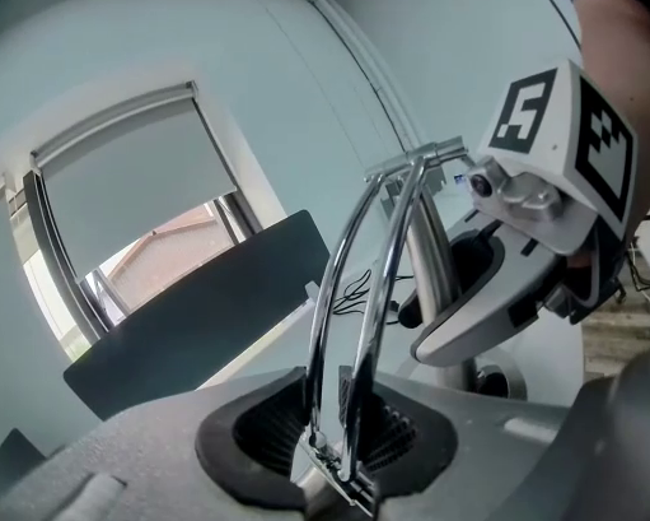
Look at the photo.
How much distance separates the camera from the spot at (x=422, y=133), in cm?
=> Around 120.0 centimetres.
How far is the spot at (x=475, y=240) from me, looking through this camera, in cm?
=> About 11.9 centimetres.
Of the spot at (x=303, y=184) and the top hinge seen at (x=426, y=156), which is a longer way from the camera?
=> The spot at (x=303, y=184) is more distant.
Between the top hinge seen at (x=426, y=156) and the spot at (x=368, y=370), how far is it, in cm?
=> About 12.0 centimetres.
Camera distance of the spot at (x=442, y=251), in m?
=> 0.109 metres or so.
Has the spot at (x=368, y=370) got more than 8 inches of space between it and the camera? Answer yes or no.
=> No.
